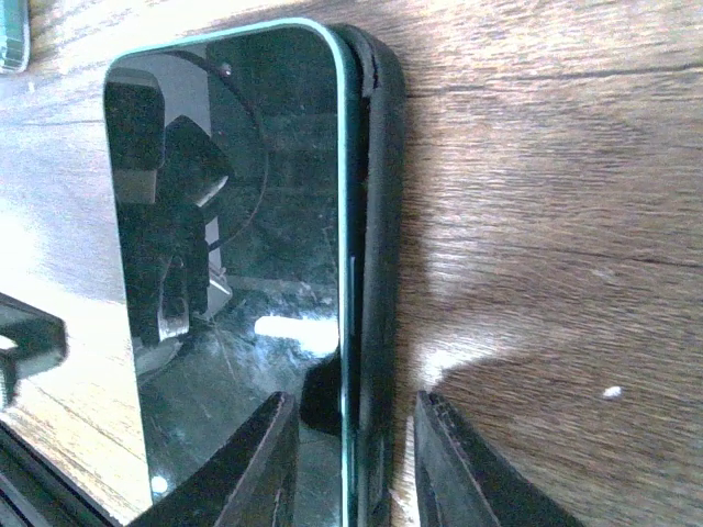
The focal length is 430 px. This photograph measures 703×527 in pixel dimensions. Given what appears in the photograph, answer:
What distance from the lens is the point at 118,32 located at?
0.15m

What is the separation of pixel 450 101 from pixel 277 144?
0.120 ft

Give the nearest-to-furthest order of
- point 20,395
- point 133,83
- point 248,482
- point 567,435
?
1. point 248,482
2. point 567,435
3. point 133,83
4. point 20,395

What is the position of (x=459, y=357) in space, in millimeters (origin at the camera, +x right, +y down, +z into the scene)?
(24, 20, 92)

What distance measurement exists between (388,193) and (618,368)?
2.08 inches

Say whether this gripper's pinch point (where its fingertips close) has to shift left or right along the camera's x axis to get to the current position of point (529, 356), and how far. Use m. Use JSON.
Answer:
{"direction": "right", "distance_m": 0.034}

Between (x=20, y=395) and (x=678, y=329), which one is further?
(x=20, y=395)

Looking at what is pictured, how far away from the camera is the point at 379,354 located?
3.54 inches

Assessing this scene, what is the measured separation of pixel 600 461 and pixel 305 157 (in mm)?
81

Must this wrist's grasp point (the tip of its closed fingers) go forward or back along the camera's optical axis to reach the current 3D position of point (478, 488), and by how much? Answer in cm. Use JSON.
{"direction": "back", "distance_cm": 3.7}

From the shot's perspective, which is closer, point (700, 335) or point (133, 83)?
point (700, 335)

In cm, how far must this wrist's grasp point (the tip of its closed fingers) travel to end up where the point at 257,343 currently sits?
2.9

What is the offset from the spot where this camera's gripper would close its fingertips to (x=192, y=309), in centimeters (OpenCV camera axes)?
(-4.3, -2.2, 1.8)

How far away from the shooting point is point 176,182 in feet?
0.35

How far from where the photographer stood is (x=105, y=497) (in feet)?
0.66

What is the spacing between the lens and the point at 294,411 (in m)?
0.09

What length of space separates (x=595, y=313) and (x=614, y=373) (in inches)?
0.44

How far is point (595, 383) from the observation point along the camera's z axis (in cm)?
7.8

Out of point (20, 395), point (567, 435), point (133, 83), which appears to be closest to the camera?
point (567, 435)

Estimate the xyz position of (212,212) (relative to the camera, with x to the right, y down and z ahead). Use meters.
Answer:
(-0.033, -0.012, 0.103)

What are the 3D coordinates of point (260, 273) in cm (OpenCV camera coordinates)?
(-2.0, 0.2, 9.8)

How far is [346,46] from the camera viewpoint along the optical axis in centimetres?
8.0

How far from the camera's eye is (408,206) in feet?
0.31

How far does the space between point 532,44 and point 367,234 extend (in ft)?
0.15

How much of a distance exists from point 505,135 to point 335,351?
5.4 cm

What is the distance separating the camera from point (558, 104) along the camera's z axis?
0.08m

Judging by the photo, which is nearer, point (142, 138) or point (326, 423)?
point (326, 423)
